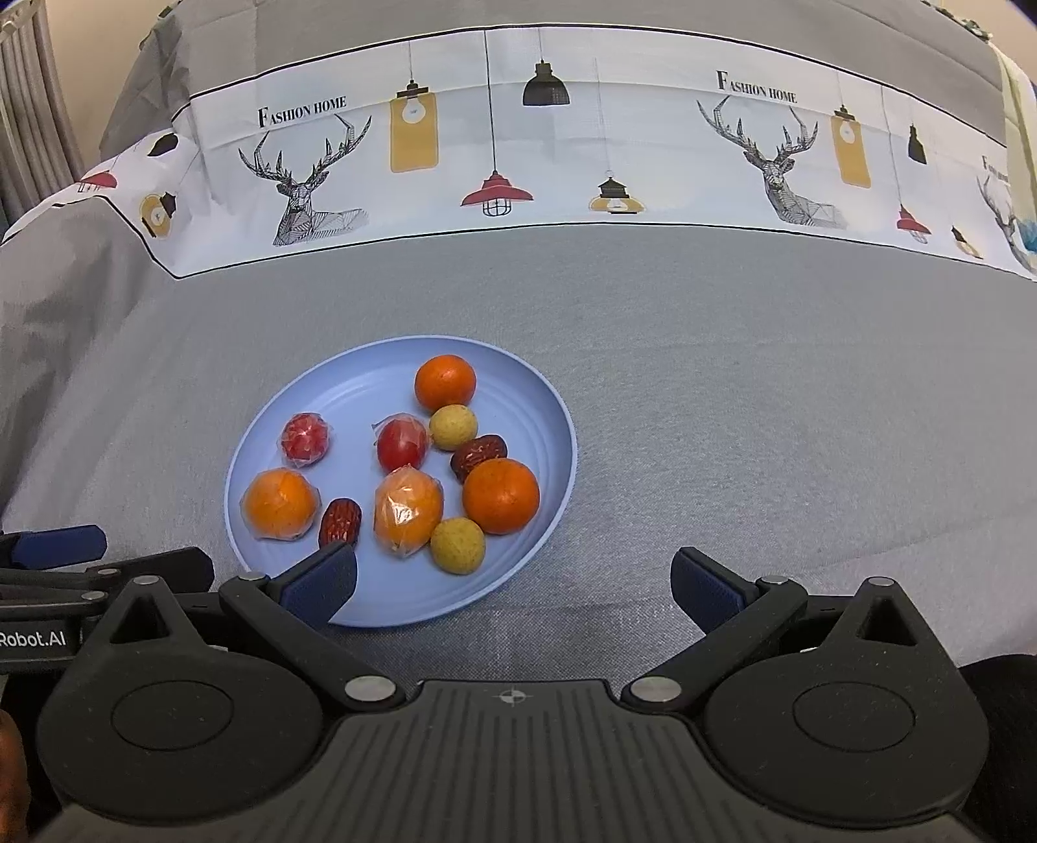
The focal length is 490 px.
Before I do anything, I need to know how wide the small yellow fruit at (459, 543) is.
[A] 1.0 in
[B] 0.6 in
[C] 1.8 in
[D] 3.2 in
A

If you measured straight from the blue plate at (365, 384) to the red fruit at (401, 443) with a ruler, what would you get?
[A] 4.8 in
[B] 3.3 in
B

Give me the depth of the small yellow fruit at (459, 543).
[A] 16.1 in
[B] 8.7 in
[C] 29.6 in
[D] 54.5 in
B

